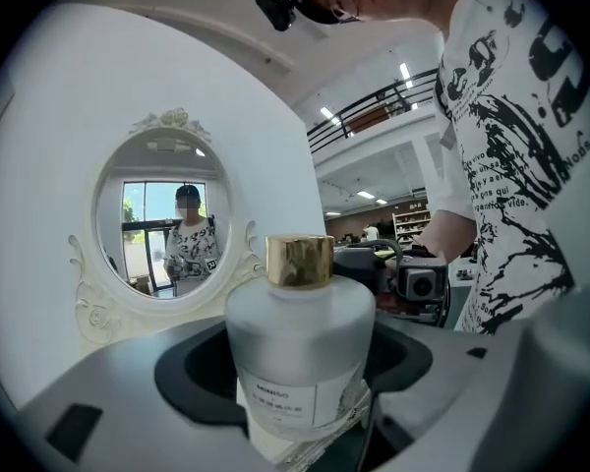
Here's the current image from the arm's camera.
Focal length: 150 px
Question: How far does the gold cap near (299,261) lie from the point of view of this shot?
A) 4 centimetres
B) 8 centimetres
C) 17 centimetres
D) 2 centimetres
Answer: B

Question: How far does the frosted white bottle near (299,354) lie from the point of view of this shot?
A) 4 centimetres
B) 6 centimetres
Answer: B

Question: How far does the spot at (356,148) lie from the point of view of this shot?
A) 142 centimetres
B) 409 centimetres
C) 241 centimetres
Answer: C

